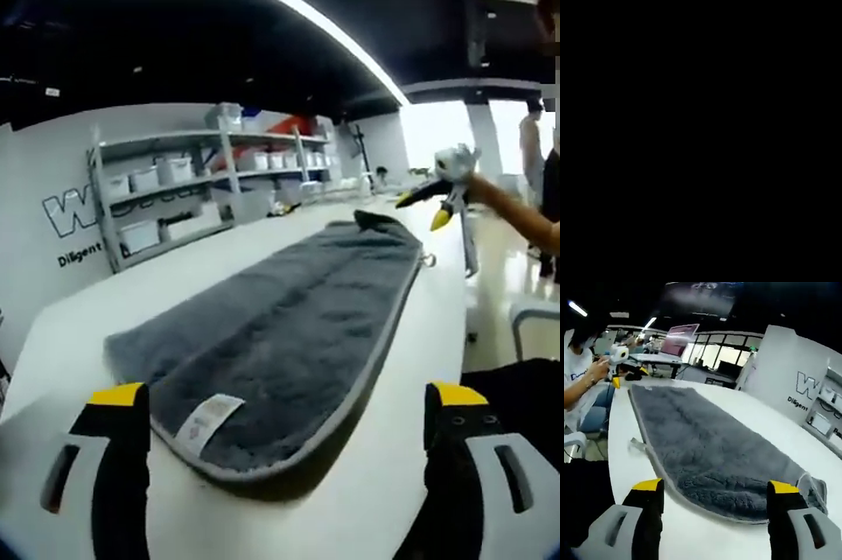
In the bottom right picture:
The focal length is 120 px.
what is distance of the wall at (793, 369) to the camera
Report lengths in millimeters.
1974
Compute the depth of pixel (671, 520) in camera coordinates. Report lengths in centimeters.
10.4
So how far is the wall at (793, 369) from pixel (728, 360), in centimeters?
246.8
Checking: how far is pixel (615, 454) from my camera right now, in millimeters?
160
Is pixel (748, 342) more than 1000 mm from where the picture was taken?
Yes
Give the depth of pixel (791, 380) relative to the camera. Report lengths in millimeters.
2053
